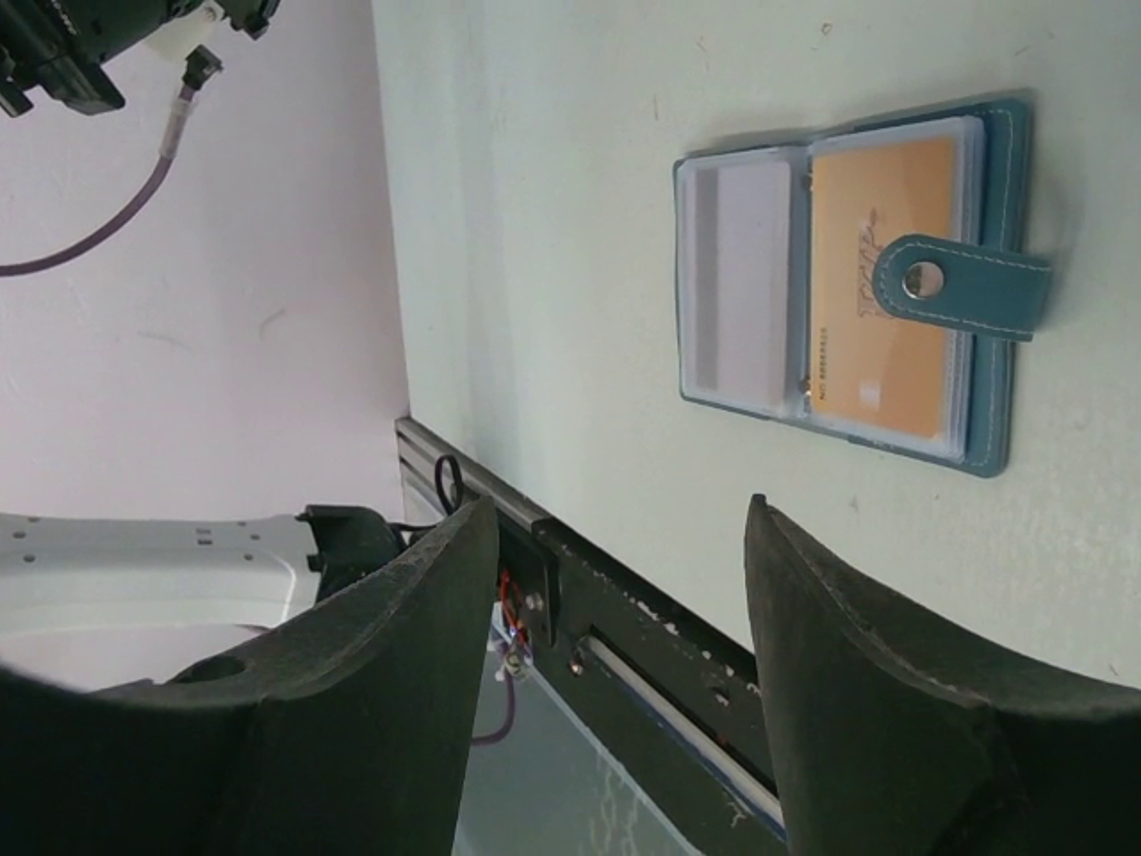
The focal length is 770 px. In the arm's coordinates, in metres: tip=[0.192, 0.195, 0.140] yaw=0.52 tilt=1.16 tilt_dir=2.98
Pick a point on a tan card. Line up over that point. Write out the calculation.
Tan card: at (879, 186)
Spot straight below the gripper: (1032, 428)
Offset right in the image ≈ -0.049 m
Offset up in the image ≈ 0.065 m
Image right, in the arm's axes = (cos(yaw), sin(yaw)) = (cos(0.52), sin(0.52)) = (0.868, 0.497)
Image up, in the arm's axes = (-sin(yaw), cos(yaw)) = (-0.497, 0.868)
Move = offset right × image right + offset up × image up = -0.049 × (0.868, 0.497) + 0.065 × (-0.497, 0.868) = (-0.075, 0.032) m
New position = tip + move = (0.192, 0.195) + (-0.075, 0.032) = (0.117, 0.227) m
Distance to move = √((-0.075)² + 0.032²) = 0.082 m
Lined up to begin with (within 0.02 m)? 0.082 ≥ 0.02, so no
